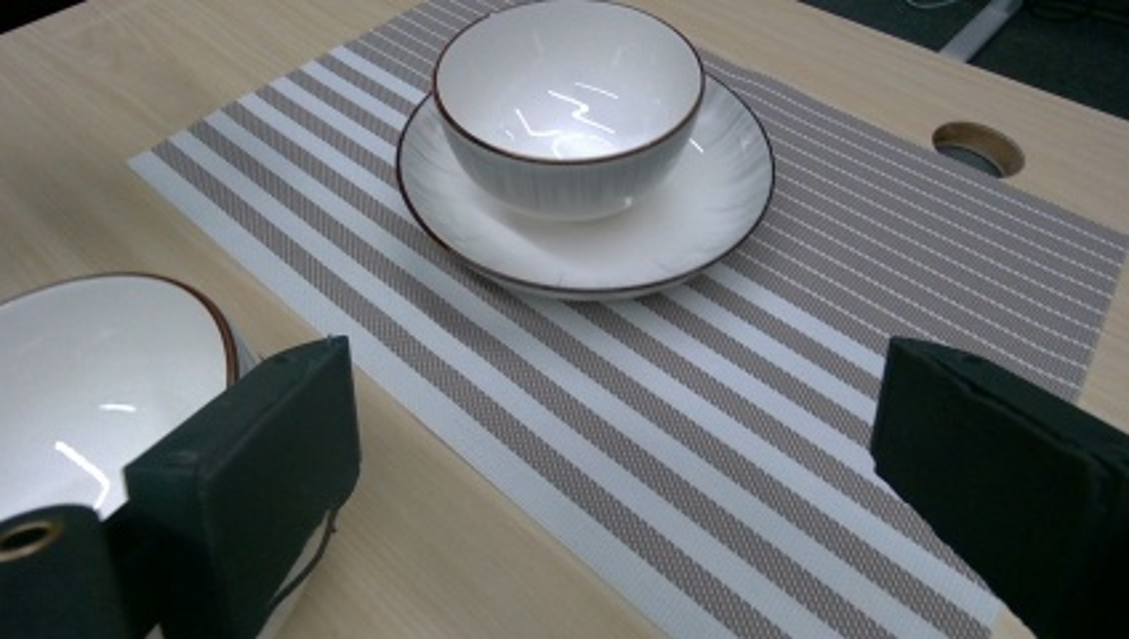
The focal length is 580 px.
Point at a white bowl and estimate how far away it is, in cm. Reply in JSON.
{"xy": [571, 78], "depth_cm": 26.3}
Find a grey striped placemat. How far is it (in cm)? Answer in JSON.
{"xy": [661, 416], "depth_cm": 23.8}
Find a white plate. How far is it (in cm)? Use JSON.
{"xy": [621, 256], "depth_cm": 27.5}
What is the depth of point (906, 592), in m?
0.202
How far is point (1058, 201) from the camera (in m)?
0.312
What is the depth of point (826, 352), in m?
0.256
